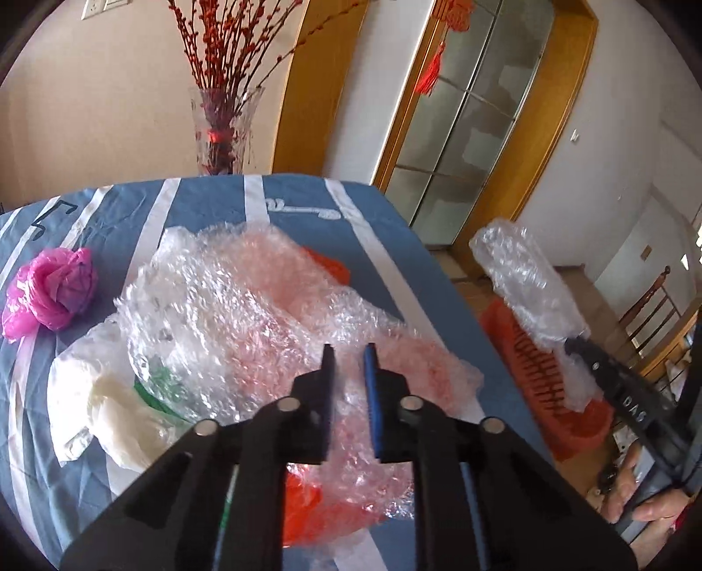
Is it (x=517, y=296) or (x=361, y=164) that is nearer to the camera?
(x=517, y=296)

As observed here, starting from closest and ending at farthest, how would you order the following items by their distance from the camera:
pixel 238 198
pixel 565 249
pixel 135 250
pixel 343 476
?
pixel 343 476, pixel 135 250, pixel 238 198, pixel 565 249

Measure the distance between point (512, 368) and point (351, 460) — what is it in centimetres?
23.9

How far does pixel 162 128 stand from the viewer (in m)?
0.519

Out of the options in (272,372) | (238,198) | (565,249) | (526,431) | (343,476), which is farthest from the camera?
(565,249)

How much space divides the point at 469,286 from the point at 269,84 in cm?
158.5

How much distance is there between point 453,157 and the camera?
1273 millimetres

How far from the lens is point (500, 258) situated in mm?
144

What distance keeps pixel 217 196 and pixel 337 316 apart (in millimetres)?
280

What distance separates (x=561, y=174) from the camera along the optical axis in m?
1.217

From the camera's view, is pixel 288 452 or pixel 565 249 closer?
pixel 288 452

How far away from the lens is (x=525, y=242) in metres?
0.139

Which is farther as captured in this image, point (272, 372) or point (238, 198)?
point (238, 198)

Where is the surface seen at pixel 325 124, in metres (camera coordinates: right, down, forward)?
(-0.069, -0.478, 0.686)

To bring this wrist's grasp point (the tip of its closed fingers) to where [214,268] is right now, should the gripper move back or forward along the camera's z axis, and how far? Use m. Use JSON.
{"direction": "forward", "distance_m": 0.025}

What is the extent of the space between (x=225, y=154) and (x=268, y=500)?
19.45 inches

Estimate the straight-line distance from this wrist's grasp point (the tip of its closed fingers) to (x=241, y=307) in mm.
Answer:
67

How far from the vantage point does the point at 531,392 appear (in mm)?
231

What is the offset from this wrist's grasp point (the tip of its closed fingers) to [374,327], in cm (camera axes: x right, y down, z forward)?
(1.4, -1.3, 1.7)

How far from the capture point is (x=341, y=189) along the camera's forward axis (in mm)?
421

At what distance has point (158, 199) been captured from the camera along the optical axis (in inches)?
11.28

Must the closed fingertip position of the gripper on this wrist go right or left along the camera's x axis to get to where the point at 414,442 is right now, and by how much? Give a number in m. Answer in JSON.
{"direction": "right", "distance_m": 0.018}

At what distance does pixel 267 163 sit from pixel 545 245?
2.162m

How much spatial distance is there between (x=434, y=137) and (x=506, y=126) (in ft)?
1.807

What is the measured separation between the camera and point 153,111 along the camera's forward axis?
0.467m

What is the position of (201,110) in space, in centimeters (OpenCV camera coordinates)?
(-23.7, -28.4, 31.5)

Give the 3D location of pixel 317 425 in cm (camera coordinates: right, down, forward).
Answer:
(-0.9, 4.1, 7.2)
